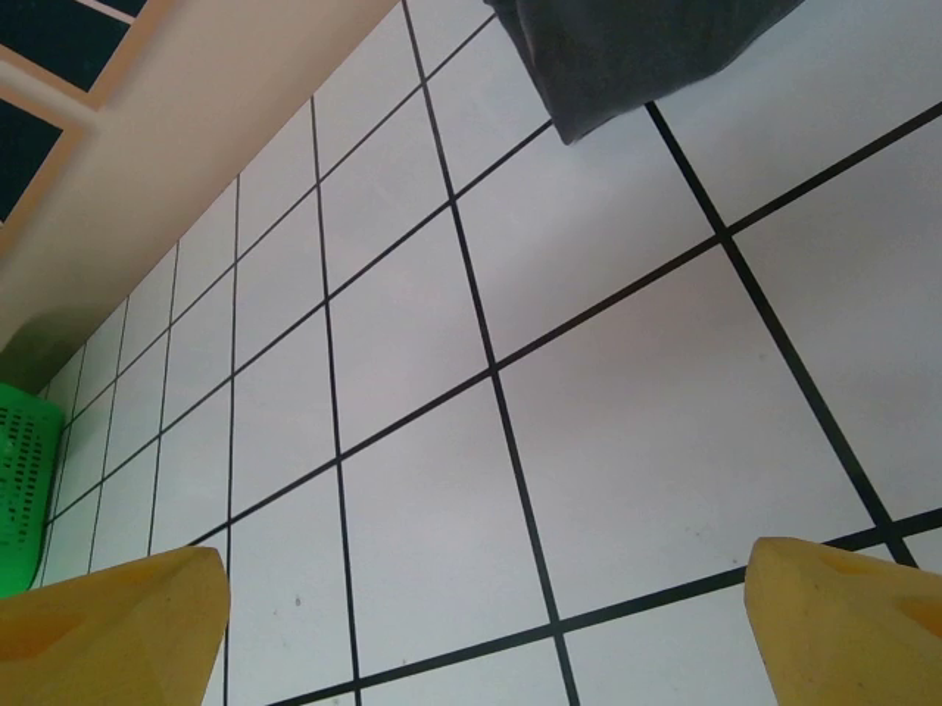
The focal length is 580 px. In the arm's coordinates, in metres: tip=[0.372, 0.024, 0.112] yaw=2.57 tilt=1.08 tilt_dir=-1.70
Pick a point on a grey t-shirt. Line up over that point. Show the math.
Grey t-shirt: at (633, 52)
Going straight down, the gripper lands at: (708, 602)
Error right in the picture: about 0.021 m (as if seen from straight overhead; perspective puts the point's pixel left of the landing spot)
Error up in the picture: about 0.180 m
Picture right, in the arm's axes = (cos(yaw), sin(yaw)) = (cos(2.57), sin(2.57)) = (-0.841, 0.541)
Picture up, in the arm's axes = (-sin(yaw), cos(yaw)) = (-0.541, -0.841)
Move = error right * picture right + error up * picture up = 0.021 * (-0.841, 0.541) + 0.180 * (-0.541, -0.841) = (-0.115, -0.140) m
Target = tip + move = (0.372, 0.024) + (-0.115, -0.140) = (0.257, -0.116) m
Distance to move = sqrt((-0.115)^2 + (-0.140)^2) = 0.181 m
Already lined up (within 0.02 m)? 0.181 >= 0.02, so no
